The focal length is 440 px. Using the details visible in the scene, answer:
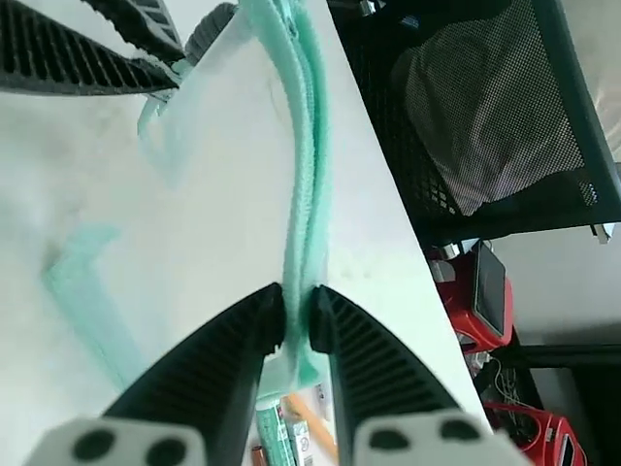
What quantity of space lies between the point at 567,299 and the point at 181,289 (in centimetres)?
211.6

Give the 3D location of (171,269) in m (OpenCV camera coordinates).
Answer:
(-0.097, 0.023, 0.282)

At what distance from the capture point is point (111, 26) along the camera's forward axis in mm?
276

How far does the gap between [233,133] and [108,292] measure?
0.13m

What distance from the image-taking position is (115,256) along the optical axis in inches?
10.22

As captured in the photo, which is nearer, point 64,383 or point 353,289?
point 64,383

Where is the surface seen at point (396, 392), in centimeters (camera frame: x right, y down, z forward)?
(1.5, 3.2, 8.9)

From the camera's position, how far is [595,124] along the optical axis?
57.6 cm

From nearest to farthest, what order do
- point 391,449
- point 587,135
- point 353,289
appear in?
point 391,449 < point 353,289 < point 587,135

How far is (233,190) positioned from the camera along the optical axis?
1.003 feet

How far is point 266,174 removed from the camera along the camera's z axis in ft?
1.06

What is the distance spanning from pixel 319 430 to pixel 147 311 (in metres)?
0.16

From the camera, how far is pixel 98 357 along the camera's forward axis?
0.25 m

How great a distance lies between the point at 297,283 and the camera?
133 mm

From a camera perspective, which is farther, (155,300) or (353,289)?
(353,289)

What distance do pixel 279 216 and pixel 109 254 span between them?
123mm

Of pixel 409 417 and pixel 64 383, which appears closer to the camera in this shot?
pixel 409 417

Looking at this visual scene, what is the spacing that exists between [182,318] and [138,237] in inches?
2.32

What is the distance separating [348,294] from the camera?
371 mm

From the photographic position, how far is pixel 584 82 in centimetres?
55.7

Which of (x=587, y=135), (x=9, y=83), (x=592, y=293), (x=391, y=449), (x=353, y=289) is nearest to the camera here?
(x=391, y=449)

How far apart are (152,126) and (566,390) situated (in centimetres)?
221.4

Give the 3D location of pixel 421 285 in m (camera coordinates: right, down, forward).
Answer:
(0.099, 0.052, 0.434)
